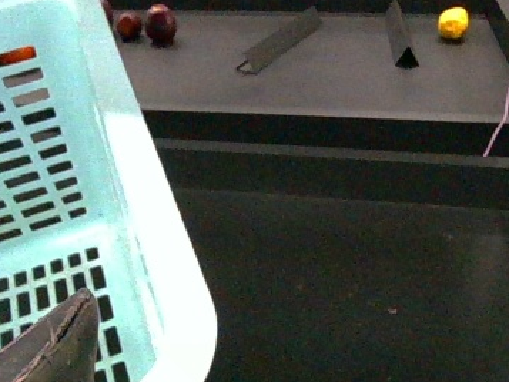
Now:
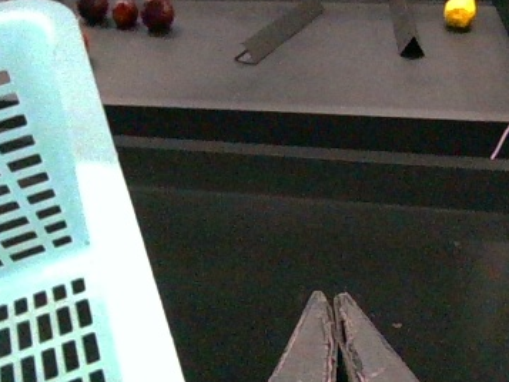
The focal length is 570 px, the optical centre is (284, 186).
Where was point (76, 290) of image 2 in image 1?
[90, 257]
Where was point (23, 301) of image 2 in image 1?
[41, 267]
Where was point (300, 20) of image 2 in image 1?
[298, 32]
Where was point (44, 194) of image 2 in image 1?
[63, 165]
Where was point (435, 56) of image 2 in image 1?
[429, 65]
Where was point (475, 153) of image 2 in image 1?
[467, 151]
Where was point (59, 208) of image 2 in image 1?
[75, 180]
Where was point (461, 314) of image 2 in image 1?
[454, 300]
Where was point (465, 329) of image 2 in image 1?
[458, 314]
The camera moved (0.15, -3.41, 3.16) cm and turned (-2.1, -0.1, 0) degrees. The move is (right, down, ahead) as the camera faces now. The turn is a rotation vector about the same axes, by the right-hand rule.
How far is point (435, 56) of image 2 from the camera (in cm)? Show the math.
Match in image 1: (429, 65)
Lens distortion: small
With the camera's turn undone = (429, 65) rotated by (2.1, 0.1, 0) degrees = (431, 43)
Shift in y = 43 - 56 = -13 px
Pixels from centre = 43 - 186 = -143 px
Depth = (focal length · move down - pixels from centre · move ahead) / shift = (570 · (-3.41) - (-143) · 3.16) / (-13) = (-1943.7 - (-451.88)) / (-13) = -1491.82 / (-13) = 114.8 cm
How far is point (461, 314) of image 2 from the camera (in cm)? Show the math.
Match in image 1: (454, 300)
Lens distortion: small
With the camera's turn undone = (454, 300) rotated by (2.1, 0.1, 0) degrees = (454, 278)
Shift in y = 278 - 314 = -36 px
Pixels from centre = 278 - 186 = 92 px
Depth = (focal length · move down - pixels from centre · move ahead) / shift = (570 · (-3.41) - 92 · 3.16) / (-36) = (-1943.7 - 290.72) / (-36) = -2234.42 / (-36) = 62.1 cm
